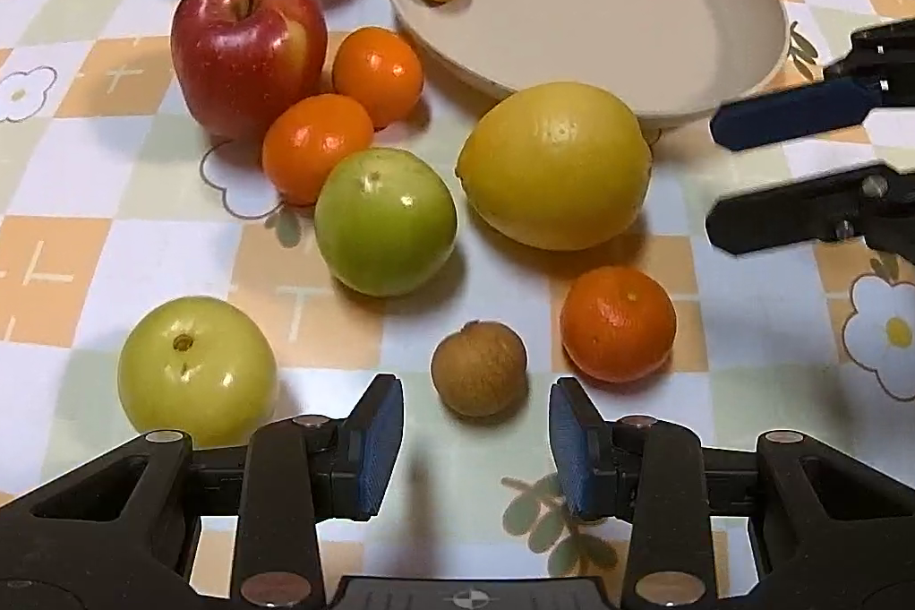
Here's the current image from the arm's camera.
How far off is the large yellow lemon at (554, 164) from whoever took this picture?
roughly 7.8 in
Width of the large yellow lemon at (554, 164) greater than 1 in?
yes
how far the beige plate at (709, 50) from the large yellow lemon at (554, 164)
roughly 6.0 in
